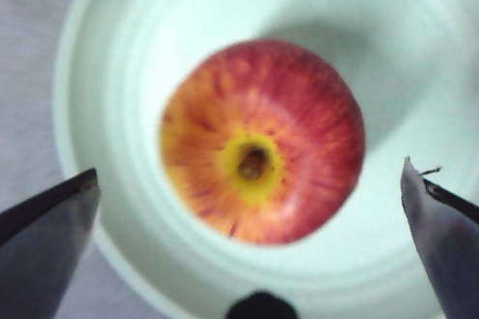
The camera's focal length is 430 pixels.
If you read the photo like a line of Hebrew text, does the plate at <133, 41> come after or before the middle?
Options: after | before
after

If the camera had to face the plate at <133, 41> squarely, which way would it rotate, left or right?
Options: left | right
left

